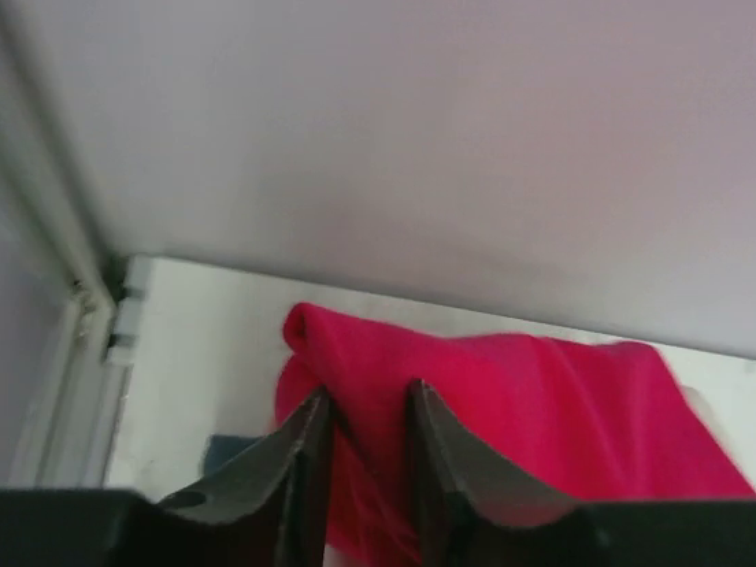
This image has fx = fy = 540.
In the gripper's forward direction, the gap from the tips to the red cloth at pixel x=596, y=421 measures 32mm.
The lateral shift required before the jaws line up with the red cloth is 93mm right.
